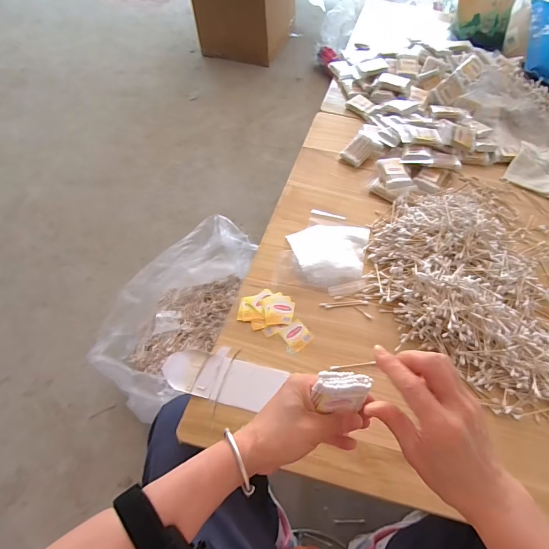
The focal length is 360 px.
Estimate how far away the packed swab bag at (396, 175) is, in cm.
74.6
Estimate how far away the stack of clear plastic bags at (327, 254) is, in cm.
65.5
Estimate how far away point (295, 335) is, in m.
0.565
